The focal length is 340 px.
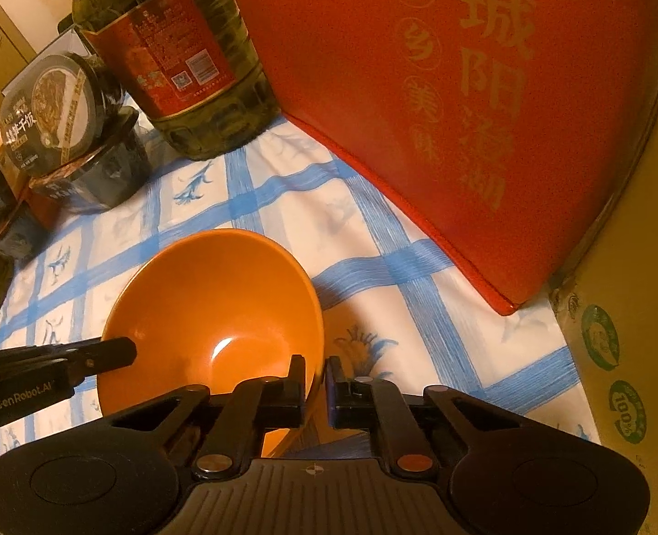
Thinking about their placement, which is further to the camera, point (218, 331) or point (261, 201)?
point (261, 201)

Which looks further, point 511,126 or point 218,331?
point 218,331

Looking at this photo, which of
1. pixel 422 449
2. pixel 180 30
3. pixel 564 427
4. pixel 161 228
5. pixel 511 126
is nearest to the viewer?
pixel 422 449

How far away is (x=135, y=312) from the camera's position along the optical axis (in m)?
0.18

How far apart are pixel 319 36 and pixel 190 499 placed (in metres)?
0.23

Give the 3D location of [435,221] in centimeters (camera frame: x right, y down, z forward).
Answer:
(7.5, -3.3, 23.3)

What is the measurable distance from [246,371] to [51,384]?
0.12m

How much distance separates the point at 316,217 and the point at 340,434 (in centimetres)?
17.1

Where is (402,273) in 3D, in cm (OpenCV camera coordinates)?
(5.3, 0.4, 24.3)

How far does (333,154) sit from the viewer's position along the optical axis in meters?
0.32

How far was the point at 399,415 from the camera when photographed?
76 millimetres

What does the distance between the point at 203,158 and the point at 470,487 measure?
1.303 ft

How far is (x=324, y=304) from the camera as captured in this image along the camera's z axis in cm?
24.5

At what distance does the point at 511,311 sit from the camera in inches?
8.27

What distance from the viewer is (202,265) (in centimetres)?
19.2

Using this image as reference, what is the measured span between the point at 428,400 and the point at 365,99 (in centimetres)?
18.0

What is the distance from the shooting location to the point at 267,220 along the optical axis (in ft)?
0.97

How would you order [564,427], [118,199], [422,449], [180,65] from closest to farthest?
[422,449]
[564,427]
[180,65]
[118,199]

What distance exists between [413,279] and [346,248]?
57mm

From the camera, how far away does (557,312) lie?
0.656ft

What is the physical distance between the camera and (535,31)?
7.3 centimetres

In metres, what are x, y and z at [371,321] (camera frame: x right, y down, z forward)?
(0.029, 0.036, 0.228)

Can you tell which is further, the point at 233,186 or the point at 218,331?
the point at 233,186
